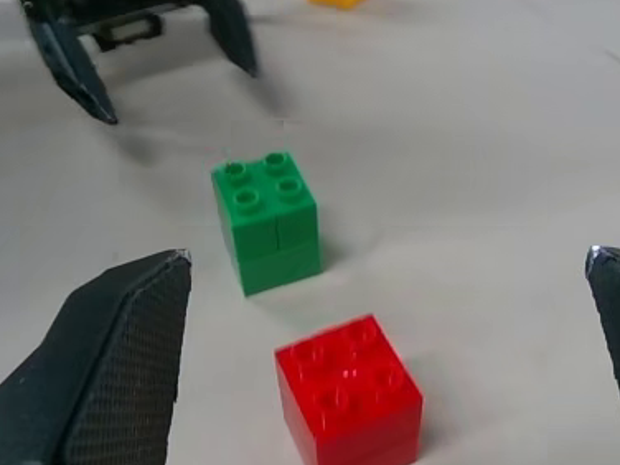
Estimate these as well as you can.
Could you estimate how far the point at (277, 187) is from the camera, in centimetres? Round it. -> About 22cm.
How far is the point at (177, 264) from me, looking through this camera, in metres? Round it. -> About 0.10m.
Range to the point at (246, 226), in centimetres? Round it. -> About 22cm.
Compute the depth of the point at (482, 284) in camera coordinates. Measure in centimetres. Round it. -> About 24cm.
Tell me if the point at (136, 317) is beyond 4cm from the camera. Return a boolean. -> True
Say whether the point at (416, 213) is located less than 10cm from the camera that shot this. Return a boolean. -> False
